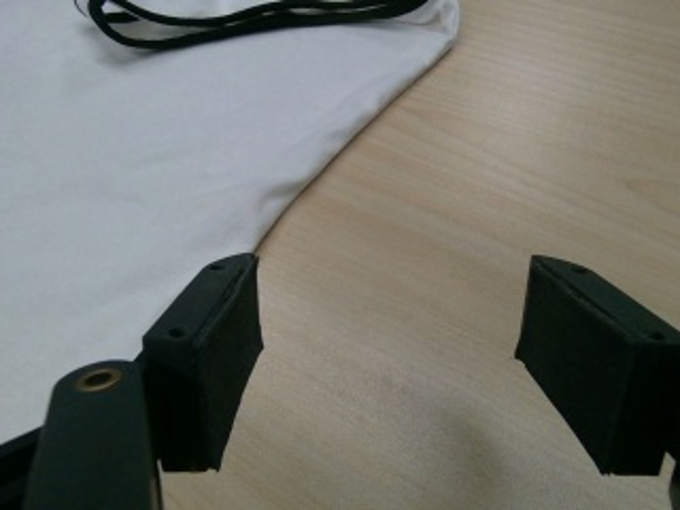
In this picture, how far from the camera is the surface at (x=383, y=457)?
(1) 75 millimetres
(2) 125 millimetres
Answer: (2)
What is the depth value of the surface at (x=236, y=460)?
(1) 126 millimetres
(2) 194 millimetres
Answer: (1)
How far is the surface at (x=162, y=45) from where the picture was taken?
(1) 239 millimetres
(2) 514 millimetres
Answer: (1)
